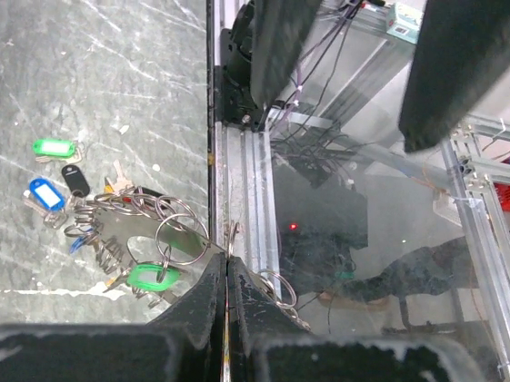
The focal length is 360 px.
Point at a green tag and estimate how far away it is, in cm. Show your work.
Position in the image: (45, 147)
Edges: (33, 145), (74, 150)
Size in the image = √((74 − 33)² + (150 − 145)²) = 41 px
Real size ≈ 4.9 cm
Distance from the camera = focal length × real size ÷ size in the image = 360 × 4.9 ÷ 41 = 43.0 cm
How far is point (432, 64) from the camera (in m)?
0.086
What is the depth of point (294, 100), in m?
0.613
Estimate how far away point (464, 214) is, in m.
0.676
